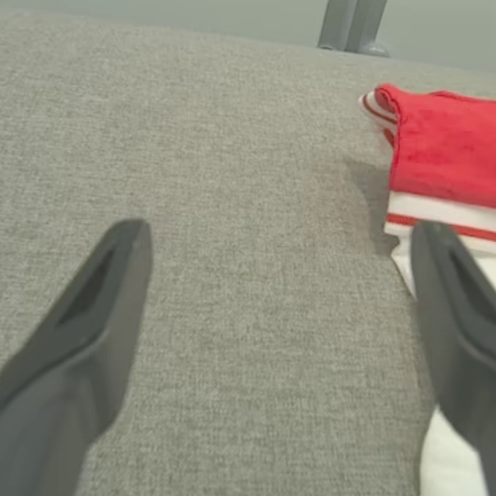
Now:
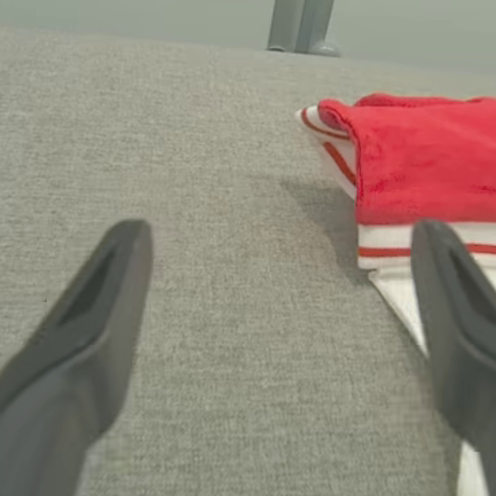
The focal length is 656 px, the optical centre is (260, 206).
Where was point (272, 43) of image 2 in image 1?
[322, 42]
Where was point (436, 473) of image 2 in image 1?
hidden
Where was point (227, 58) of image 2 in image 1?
[290, 54]
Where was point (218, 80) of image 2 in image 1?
[282, 76]
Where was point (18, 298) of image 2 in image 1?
hidden
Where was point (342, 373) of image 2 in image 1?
[409, 363]
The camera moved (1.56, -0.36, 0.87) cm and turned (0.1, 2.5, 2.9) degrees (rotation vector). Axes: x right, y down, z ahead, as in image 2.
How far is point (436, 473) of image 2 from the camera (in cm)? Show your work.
Match in image 1: hidden, so can't triangulate
Depth ≈ 18.3 cm
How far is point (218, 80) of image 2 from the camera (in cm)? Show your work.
Match in image 1: (282, 76)
Lens distortion: small
Without the rotation = (282, 76) rotated by (-0.1, -2.5, -2.9) degrees = (247, 77)
Parallax in x = 247 - 218 = 29 px
Pixels from centre = 247 - 260 = -13 px
Depth = (focal length * move right - pixels from centre * move ahead) / parallax = (656 * 1.56 - (-13) * 0.87) / 29 = (1023.36 - (-11.31)) / 29 = 1034.67 / 29 = 35.7 cm
